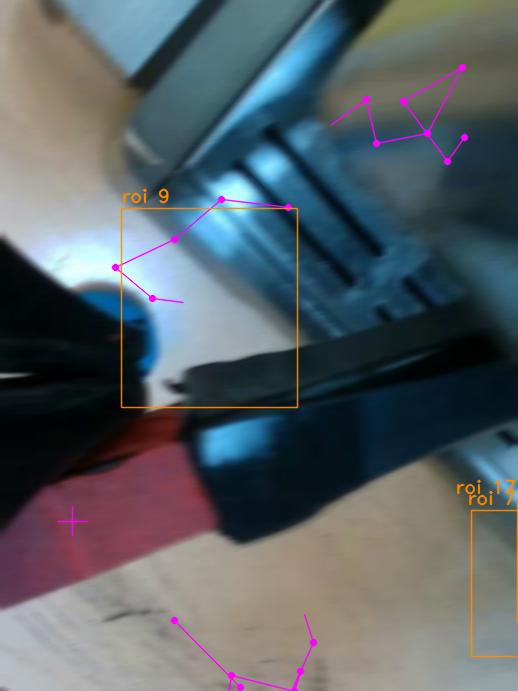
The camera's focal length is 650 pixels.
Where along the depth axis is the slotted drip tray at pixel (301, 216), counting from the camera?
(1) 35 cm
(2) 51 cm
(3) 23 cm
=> (3)
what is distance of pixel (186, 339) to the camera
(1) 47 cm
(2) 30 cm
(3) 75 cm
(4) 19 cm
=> (2)
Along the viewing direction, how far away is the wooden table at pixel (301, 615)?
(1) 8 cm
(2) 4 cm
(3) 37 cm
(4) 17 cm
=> (3)
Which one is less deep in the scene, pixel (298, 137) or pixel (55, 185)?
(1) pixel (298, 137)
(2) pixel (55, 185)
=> (1)
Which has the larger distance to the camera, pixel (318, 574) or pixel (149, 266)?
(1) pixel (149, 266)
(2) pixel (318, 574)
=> (2)
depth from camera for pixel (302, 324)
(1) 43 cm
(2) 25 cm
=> (2)
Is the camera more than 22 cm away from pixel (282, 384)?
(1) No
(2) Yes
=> (1)
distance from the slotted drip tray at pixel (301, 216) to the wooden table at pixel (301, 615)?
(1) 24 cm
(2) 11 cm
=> (1)
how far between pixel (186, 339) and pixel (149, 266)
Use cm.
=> 4 cm
